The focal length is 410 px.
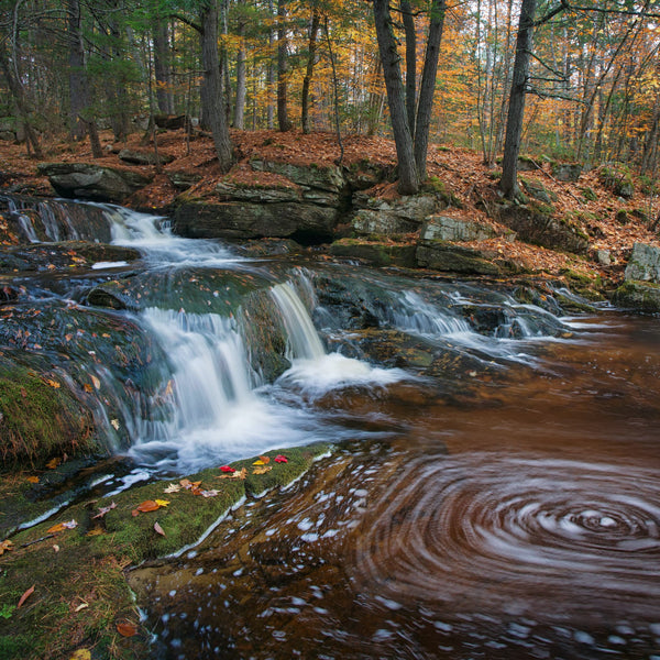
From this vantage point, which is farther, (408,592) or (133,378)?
(133,378)

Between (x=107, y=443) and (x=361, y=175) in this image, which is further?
(x=361, y=175)

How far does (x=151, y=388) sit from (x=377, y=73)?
15.7 meters

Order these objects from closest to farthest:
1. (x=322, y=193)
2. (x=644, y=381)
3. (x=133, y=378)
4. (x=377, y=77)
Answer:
1. (x=133, y=378)
2. (x=644, y=381)
3. (x=322, y=193)
4. (x=377, y=77)

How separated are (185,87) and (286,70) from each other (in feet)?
15.1

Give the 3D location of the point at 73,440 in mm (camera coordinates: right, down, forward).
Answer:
(-2291, 986, 3633)

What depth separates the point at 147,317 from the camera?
579 centimetres

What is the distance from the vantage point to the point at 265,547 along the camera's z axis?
105 inches

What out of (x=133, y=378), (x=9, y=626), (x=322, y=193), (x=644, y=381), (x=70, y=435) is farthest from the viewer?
(x=322, y=193)

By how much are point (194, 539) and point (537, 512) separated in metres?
2.46

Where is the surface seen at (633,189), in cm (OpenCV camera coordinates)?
(1079, -499, 1451)

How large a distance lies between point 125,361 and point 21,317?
119cm

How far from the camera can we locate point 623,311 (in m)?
10.3

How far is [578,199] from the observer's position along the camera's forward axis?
13.5m

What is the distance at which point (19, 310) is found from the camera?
4.66 meters

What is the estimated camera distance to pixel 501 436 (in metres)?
4.34

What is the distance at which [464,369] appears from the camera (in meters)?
6.40

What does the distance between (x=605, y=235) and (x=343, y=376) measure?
10975 millimetres

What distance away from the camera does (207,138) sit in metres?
16.6

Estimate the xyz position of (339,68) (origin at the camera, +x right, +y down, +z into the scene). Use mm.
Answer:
(336, -9384, 14633)

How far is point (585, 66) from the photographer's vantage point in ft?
68.1

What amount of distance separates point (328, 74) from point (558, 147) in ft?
32.5

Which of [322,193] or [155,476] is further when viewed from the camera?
[322,193]
